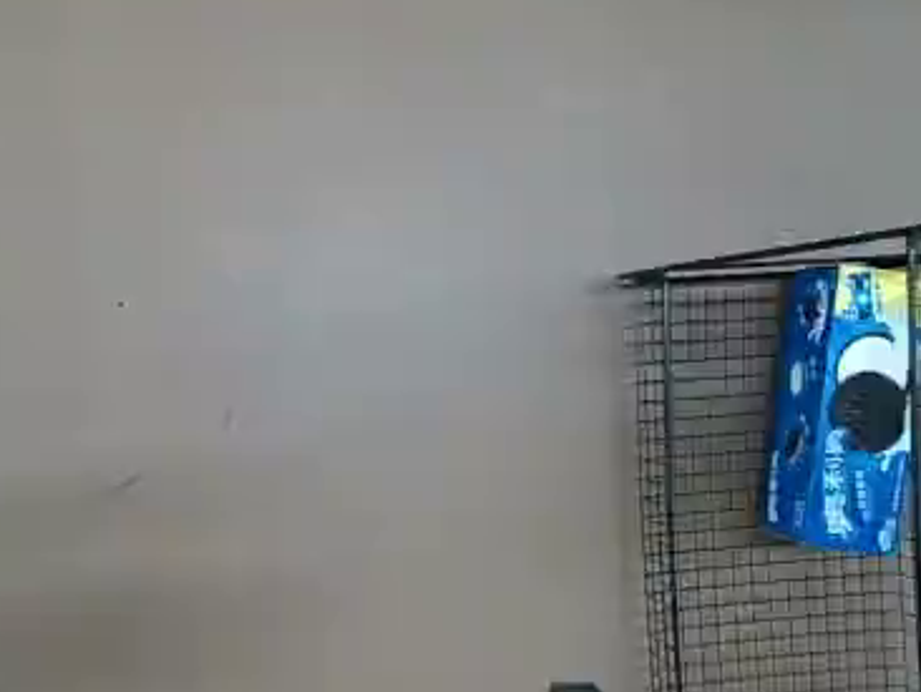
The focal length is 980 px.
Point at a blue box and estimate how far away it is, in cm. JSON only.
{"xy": [839, 451], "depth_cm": 58.9}
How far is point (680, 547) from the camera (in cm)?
64.4
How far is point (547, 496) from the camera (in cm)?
63.9
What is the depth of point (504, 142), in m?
0.637
